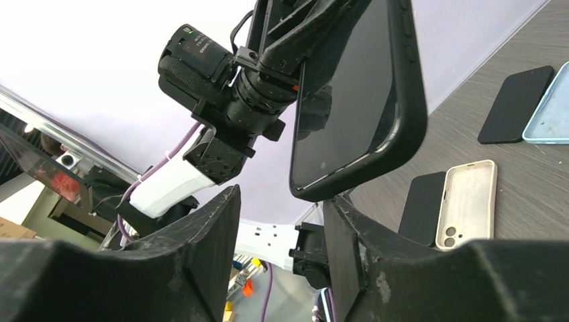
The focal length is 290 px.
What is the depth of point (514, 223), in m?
0.373
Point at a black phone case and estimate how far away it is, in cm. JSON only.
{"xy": [524, 85], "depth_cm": 48.0}
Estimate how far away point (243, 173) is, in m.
0.764
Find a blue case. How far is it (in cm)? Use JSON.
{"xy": [546, 131], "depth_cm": 40.6}
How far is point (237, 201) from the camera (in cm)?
14.0
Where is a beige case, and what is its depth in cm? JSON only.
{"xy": [469, 192], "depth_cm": 44.6}
